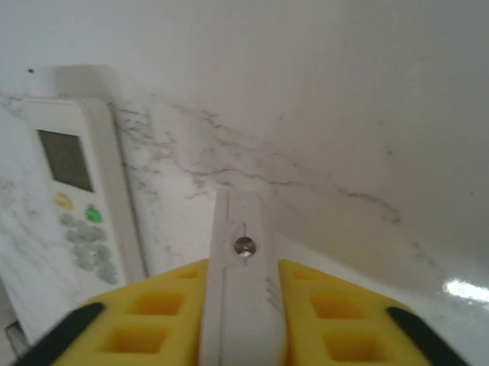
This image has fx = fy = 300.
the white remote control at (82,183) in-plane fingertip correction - left: 76 millimeters, up: 4 millimeters
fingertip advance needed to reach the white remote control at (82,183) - 50 millimeters
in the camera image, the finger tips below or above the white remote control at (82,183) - below
